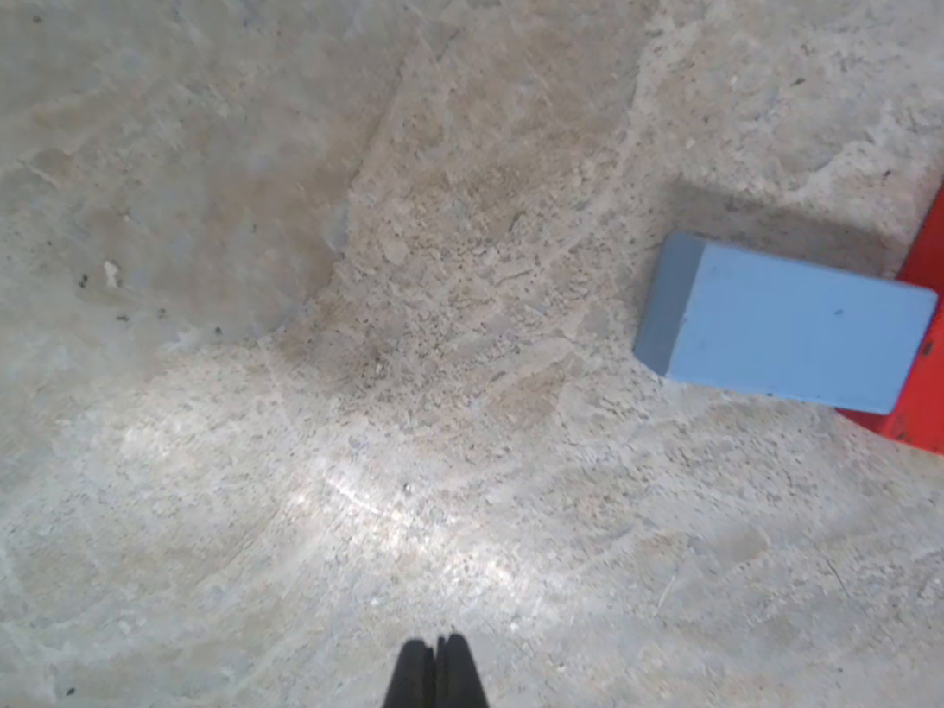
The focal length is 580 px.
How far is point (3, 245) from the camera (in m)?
0.109
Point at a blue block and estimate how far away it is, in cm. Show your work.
Pixel: (757, 323)
Edges: (649, 299), (913, 360)
Size in the image = sqrt((913 - 649)^2 + (360 - 299)^2) = 271 px
Real size: about 6.3 cm
Distance from the camera = focal length * real size / size in the image = 580 * 6.3 / 271 = 13.5 cm
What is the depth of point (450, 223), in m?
0.120
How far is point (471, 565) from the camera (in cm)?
14.5
